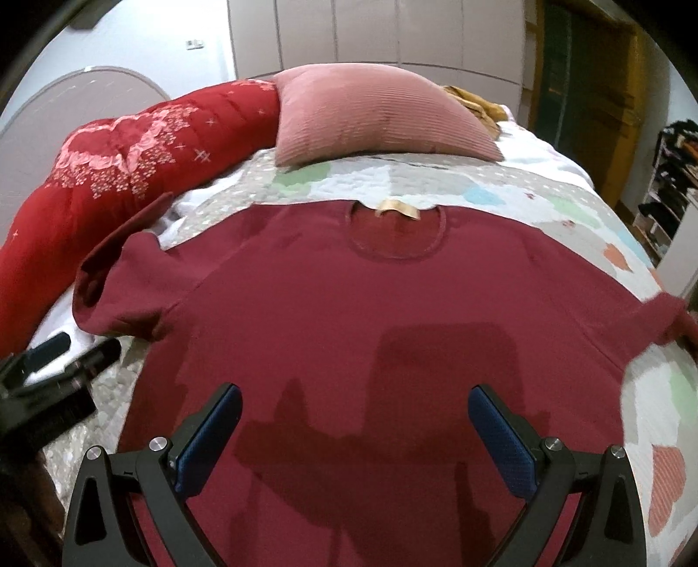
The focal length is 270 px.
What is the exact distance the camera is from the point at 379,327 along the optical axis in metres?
0.172

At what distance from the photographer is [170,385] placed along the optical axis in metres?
0.149

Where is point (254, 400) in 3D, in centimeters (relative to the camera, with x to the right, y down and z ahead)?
(-5.7, 5.4, 14.6)

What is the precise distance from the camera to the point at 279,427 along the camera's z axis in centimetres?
13.5

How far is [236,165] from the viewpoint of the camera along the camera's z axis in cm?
44.8

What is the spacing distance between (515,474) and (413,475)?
0.063 m

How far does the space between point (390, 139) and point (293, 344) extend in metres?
0.365

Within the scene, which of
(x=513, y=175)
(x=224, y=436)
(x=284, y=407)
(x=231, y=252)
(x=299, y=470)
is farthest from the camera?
(x=513, y=175)

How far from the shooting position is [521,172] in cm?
37.9

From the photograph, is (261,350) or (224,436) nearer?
(224,436)

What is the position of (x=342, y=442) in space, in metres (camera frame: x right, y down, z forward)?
(-0.004, 0.070, 0.129)

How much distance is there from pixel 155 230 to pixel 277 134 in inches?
13.76

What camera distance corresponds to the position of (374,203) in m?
0.299

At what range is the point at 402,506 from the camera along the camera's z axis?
0.341ft

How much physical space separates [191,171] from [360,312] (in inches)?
15.82

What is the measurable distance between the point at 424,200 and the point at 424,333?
7.82 inches

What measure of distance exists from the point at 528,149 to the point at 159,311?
31.36 inches

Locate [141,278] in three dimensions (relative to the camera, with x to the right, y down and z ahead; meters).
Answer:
(-0.198, -0.029, 0.198)

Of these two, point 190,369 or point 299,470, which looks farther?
point 190,369

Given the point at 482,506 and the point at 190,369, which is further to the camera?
the point at 190,369

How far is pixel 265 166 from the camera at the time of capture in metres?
0.397

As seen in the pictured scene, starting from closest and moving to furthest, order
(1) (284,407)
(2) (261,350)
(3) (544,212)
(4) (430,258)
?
(1) (284,407) < (2) (261,350) < (4) (430,258) < (3) (544,212)

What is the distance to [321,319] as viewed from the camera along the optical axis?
7.10 inches
